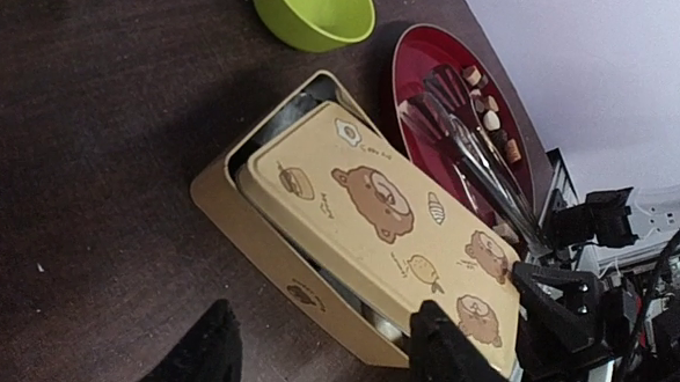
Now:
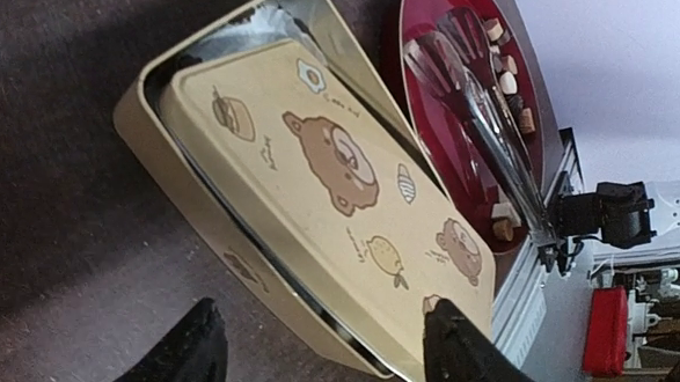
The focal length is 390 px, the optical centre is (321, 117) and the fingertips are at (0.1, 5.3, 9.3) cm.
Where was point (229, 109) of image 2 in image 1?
[292, 177]
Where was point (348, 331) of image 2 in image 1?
[398, 332]
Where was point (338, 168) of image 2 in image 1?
[379, 206]
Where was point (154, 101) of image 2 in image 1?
[236, 181]
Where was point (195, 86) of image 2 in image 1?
[264, 165]
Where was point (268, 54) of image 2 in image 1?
[312, 122]
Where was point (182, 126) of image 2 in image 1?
[261, 198]
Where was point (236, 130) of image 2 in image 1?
[300, 193]
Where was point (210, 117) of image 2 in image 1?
[280, 187]
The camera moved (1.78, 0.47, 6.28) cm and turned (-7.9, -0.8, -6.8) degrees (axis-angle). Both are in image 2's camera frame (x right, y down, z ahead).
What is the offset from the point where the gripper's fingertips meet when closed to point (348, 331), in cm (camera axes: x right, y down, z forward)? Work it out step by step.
Match in image 1: (398, 332)
Lens distortion: too large to triangulate
Depth by eye ≈ 14.5 cm
Right of the camera ≈ 1.1 cm
Down from the camera ≈ 8.9 cm
Offset = (right, down, depth) − fingertips = (1.1, 8.9, 14.5) − (0.1, 5.3, 9.3) = (1.0, 3.6, 5.2) cm
Between the fingers? no
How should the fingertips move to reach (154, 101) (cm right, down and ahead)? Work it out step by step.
Match in image 1: (236, 181)
Lens distortion: too large to triangulate
Depth by eye ≈ 13.5 cm
Right of the camera ≈ -6.2 cm
Down from the camera ≈ -0.6 cm
Offset = (right, down, depth) − fingertips = (-6.2, -0.6, 13.5) − (0.1, 5.3, 9.3) = (-6.3, -5.9, 4.2) cm
Between the fingers? no
